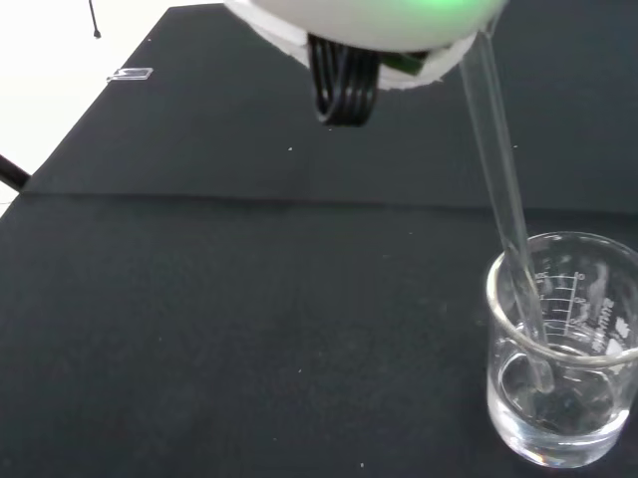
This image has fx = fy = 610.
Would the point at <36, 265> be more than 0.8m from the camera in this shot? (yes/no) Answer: No.
